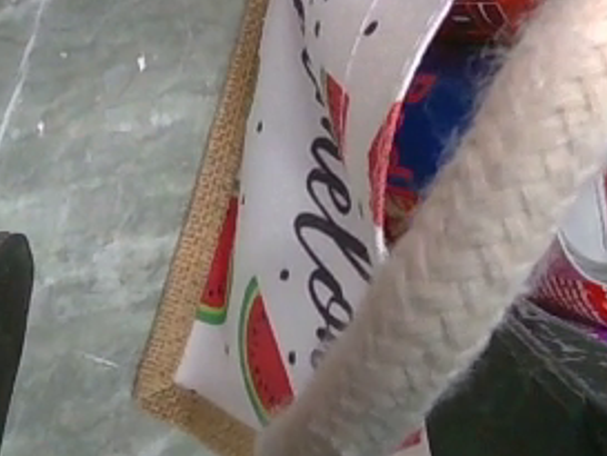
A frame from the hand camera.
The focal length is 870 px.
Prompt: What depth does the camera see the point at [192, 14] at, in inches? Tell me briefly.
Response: The point at [192, 14] appears at a camera distance of 10.9 in.

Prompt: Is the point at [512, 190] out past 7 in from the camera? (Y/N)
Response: N

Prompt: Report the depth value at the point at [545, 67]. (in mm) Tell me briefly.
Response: Relative to the camera, the point at [545, 67] sits at a depth of 80 mm.

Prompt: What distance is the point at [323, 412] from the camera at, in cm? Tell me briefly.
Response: The point at [323, 412] has a depth from the camera of 9.8 cm.

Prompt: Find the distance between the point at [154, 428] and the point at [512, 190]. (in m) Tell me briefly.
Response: From the point at [154, 428] to the point at [512, 190] it is 0.240 m.

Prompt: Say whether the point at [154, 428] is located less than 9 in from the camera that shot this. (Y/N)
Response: N

